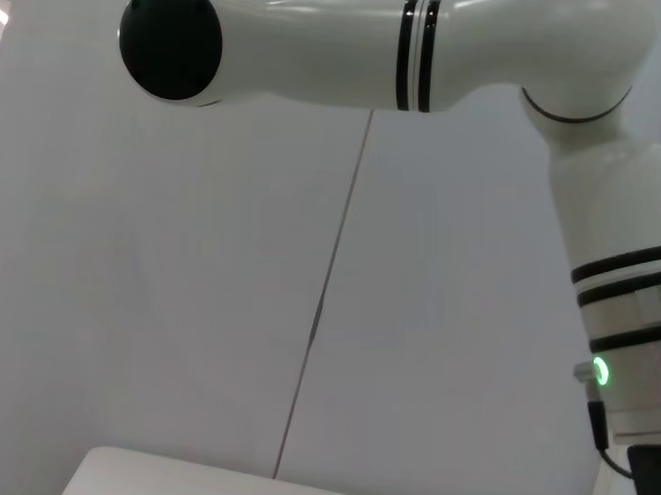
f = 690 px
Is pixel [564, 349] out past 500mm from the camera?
yes
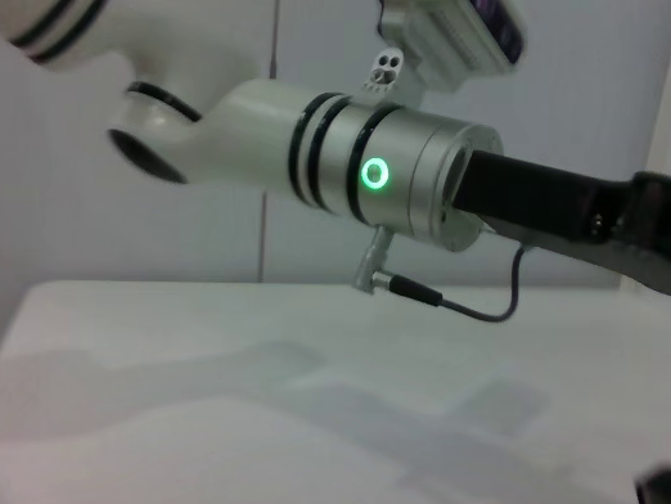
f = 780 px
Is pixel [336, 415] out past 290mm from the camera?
yes
